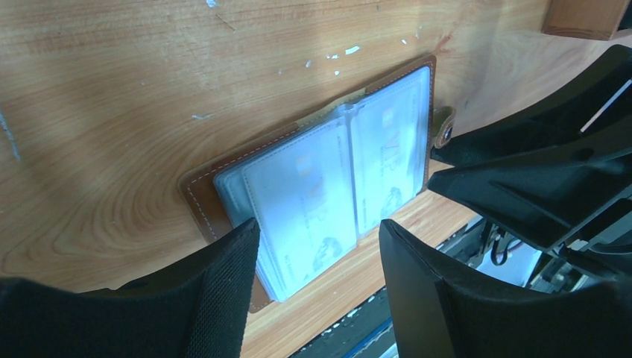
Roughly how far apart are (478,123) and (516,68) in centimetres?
5.8

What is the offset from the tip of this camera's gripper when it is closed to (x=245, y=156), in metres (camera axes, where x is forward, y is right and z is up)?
(-0.009, -0.032, 0.030)

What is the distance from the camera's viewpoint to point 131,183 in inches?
4.64

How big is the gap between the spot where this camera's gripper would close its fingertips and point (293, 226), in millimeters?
23

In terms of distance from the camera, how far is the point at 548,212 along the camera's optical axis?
0.182 m

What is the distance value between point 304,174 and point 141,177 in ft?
0.232

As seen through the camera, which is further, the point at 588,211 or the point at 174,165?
the point at 588,211

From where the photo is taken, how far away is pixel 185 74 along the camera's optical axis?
11.4 cm

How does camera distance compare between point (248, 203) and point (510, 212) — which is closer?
point (248, 203)

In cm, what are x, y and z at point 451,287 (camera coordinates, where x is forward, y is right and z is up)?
(7.0, 2.8, -2.3)

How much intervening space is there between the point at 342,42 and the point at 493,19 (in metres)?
0.138

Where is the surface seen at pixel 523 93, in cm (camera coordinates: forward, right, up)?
(30.5, 19.3, 8.5)

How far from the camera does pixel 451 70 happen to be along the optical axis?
21.5 centimetres

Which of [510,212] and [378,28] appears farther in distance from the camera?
[510,212]

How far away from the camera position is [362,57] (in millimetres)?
161

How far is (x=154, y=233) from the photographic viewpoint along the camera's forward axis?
0.132 m

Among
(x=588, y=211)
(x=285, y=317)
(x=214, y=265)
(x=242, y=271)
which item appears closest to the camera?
(x=214, y=265)

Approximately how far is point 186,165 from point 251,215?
0.037 metres

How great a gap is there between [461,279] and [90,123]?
0.118 metres

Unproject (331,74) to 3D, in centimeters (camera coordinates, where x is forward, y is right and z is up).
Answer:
(15.4, 0.5, 5.2)

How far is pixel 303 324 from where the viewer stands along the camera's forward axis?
9.34 inches

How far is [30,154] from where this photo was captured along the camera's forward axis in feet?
0.314

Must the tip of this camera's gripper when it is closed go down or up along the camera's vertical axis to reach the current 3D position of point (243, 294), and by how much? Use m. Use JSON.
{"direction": "down", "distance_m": 0.022}

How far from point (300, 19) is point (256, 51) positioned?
0.024 meters

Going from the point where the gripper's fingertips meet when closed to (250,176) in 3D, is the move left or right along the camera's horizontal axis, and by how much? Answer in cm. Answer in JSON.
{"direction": "left", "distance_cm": 3.1}

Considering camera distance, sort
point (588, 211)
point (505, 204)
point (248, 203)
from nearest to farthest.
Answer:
point (248, 203), point (588, 211), point (505, 204)

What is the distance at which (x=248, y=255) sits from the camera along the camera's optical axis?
12.2cm
